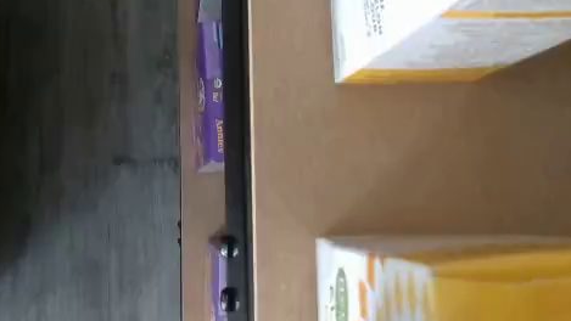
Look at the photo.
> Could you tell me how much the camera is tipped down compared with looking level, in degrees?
80°
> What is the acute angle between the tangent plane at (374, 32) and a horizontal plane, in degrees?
90°
